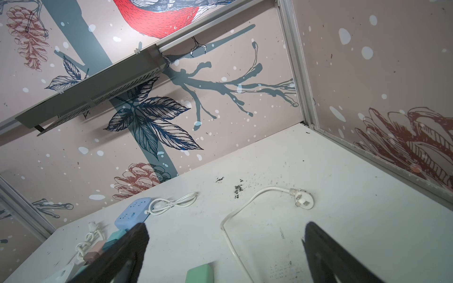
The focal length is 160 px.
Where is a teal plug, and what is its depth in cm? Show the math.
Pixel: (200, 274)
Endpoints: (187, 273), (213, 273)
Span in the image = 213 - 187 = 26 px
Physical span ≈ 4.3 cm
Depth = focal length · physical span / span in the image = 160 · 4.3 / 26 = 26.5 cm
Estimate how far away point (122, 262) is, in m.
0.072
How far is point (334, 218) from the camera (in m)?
0.264
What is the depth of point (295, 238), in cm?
26.2
